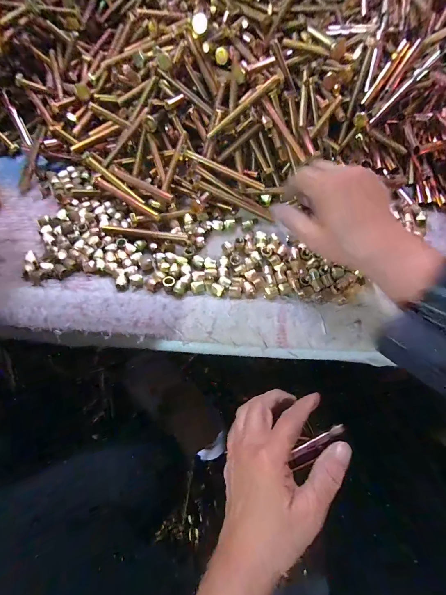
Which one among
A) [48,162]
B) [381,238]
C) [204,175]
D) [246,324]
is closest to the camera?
[381,238]

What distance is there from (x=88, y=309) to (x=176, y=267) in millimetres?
99

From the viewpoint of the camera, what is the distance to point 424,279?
0.208 metres

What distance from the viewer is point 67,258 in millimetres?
319

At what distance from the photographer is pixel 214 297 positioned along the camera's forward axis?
0.301 meters

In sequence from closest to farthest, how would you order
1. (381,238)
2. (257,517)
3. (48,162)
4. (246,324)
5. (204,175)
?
1. (257,517)
2. (381,238)
3. (246,324)
4. (204,175)
5. (48,162)

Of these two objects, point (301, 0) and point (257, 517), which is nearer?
point (257, 517)

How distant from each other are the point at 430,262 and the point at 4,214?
456mm

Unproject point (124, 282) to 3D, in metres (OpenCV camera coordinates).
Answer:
(-0.103, -0.016, 0.301)

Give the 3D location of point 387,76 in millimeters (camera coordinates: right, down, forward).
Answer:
(192, -258, 336)

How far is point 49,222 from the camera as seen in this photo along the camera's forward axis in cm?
34.1

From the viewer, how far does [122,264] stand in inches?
12.35

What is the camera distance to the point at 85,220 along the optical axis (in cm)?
34.3

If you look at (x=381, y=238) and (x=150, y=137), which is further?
(x=150, y=137)

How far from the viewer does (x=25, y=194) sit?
0.375 metres

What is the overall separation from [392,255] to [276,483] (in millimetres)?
189

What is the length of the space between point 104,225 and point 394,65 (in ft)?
1.262

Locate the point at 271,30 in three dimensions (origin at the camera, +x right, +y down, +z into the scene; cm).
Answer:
(6.9, -37.3, 40.3)

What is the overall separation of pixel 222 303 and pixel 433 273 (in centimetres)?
17.8

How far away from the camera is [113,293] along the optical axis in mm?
300

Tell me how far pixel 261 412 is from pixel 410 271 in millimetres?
166

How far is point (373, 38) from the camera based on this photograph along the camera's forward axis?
322 millimetres

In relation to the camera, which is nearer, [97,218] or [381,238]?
[381,238]
